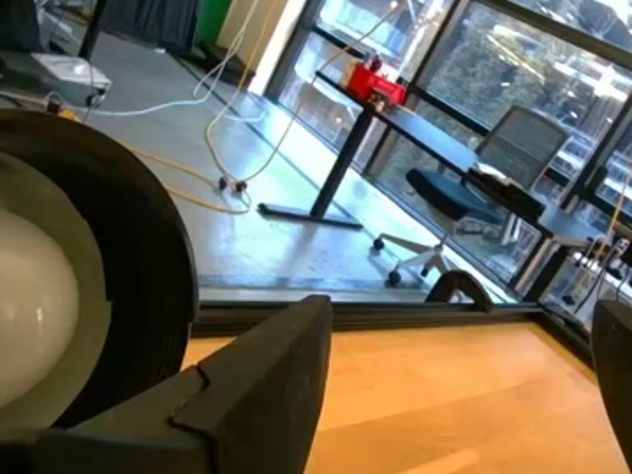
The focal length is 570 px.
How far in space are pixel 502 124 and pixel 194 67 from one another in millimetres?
2974

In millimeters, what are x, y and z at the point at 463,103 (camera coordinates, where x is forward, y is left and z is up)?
(3942, -1059, 955)

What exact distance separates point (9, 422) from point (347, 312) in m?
0.37

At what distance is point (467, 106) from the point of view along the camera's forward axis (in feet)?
12.85

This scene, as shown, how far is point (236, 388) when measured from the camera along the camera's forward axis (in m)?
0.07

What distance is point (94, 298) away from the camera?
20.5 centimetres

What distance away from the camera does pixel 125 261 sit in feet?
0.67

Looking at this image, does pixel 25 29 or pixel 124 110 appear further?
pixel 124 110

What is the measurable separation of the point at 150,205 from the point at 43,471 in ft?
0.51

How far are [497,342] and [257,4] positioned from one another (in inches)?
191.02

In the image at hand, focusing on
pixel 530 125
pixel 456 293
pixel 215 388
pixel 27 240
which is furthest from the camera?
pixel 530 125

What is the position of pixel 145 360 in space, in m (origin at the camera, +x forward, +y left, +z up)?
(0.206, 0.057, -0.042)

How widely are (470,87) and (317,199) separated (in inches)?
58.94

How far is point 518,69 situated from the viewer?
3.66 metres

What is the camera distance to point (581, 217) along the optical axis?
10.951ft

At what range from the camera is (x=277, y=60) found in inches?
200.25

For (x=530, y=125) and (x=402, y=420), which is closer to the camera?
(x=402, y=420)

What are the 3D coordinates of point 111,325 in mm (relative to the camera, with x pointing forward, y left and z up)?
(209, 68, -30)

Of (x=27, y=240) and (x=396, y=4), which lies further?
(x=396, y=4)

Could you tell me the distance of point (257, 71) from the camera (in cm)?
512.3

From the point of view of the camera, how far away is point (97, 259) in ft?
0.68

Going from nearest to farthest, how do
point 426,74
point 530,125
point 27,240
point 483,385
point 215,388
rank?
point 215,388 → point 27,240 → point 483,385 → point 530,125 → point 426,74

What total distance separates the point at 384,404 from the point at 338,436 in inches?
2.75
